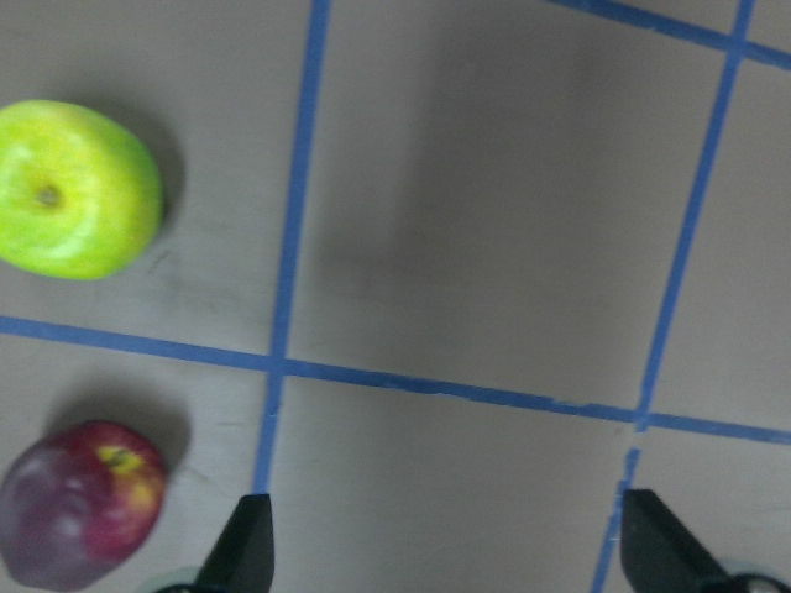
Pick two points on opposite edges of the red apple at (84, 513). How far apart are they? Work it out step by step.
Actual span ≈ 7.3 cm
Endpoints: (37, 442), (118, 563)
Apparent span = √((118 − 37)² + (563 − 442)²) = 146 px
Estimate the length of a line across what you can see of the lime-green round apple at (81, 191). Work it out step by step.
Actual span ≈ 7.7 cm
Endpoints: (81, 106), (81, 278)
Apparent span = 278 − 106 = 172 px
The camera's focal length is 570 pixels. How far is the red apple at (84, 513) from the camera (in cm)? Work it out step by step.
Distance = focal length × actual span / apparent span = 570 × 7.3 / 146 = 28.5 cm
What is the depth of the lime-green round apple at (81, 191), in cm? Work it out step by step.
Distance = focal length × actual span / apparent span = 570 × 7.7 / 172 = 25.5 cm
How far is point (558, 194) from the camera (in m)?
0.34
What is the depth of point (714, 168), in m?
0.35
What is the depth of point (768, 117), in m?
0.35
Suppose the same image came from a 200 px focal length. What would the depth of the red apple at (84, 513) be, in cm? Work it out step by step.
Distance = focal length × actual span / apparent span = 200 × 7.3 / 146 = 10.0 cm
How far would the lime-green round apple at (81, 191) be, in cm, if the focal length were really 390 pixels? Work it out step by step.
Distance = focal length × actual span / apparent span = 390 × 7.7 / 172 = 17.5 cm
